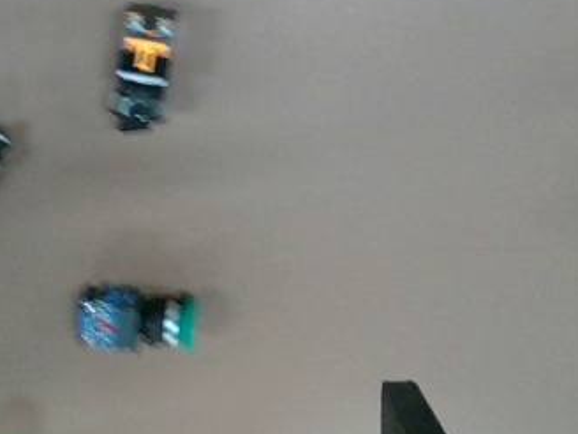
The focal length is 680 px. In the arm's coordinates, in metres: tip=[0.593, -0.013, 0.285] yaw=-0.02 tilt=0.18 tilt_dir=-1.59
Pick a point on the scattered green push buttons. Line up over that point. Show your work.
Scattered green push buttons: at (134, 318)
Spot straight below the gripper: (204, 110)
Offset right in the picture ≈ -0.047 m
Offset up in the picture ≈ -0.136 m
Picture right, in the arm's axes = (cos(yaw), sin(yaw)) = (cos(-0.02), sin(-0.02)) = (1.000, -0.020)
Picture up, in the arm's axes = (-sin(yaw), cos(yaw)) = (0.020, 1.000)
Move = offset right * picture right + offset up * picture up = -0.047 * (1.000, -0.020) + (-0.136) * (0.020, 1.000) = (-0.050, -0.135) m
New position = tip + move = (0.593, -0.013) + (-0.050, -0.135) = (0.543, -0.148) m
Distance to move = sqrt((-0.050)^2 + (-0.135)^2) = 0.144 m
Lined up before moving (within 0.02 m)? 0.144 >= 0.02, so no
